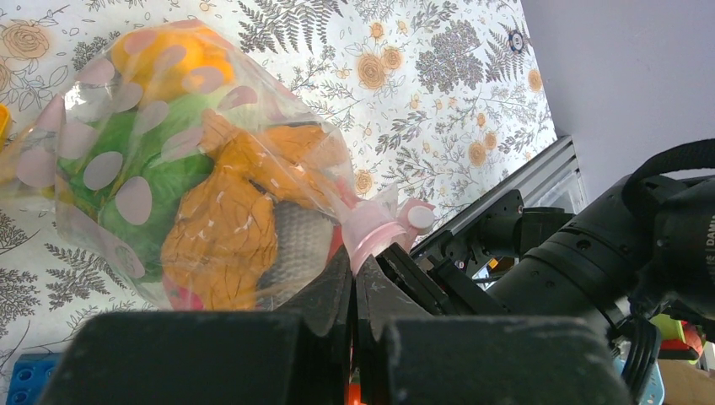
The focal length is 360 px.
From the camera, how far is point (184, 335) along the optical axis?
1.30 inches

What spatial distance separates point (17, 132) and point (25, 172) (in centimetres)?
4.4

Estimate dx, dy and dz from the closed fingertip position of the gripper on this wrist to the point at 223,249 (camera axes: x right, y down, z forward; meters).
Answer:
(-0.069, 0.004, 0.039)

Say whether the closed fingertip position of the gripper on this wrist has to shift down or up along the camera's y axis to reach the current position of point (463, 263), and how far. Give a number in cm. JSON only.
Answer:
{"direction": "down", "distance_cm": 6.6}

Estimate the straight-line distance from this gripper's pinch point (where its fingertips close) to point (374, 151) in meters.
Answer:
0.328

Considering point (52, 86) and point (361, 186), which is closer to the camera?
point (52, 86)

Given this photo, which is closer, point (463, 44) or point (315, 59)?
point (315, 59)

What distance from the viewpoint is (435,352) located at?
0.032m

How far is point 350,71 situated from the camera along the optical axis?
0.446 meters

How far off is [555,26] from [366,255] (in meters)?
0.718

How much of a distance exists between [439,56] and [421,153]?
0.491 feet

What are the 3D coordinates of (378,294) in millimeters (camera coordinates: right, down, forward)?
(5, 22, 91)

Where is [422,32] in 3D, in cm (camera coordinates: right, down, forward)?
(8.8, -24.5, 50.8)

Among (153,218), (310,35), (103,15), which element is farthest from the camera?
(310,35)

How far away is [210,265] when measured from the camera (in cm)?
19.0

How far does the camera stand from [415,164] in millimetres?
502

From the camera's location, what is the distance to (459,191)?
550 millimetres

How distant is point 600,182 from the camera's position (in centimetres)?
72.2

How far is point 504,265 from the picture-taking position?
0.597 m

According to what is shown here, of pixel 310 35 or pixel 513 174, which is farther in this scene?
pixel 513 174

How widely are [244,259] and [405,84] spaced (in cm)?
37.9

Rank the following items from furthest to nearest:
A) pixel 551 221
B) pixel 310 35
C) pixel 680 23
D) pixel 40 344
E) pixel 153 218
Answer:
pixel 680 23
pixel 551 221
pixel 310 35
pixel 40 344
pixel 153 218

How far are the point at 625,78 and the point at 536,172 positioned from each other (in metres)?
0.208

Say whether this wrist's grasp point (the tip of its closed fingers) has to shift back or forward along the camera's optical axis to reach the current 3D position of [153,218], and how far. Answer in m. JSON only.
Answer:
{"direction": "forward", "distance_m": 0.045}

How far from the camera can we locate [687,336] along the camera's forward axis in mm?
815

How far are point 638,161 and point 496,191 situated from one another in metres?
0.296

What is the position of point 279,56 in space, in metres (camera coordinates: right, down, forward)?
(-0.088, -0.164, 0.397)
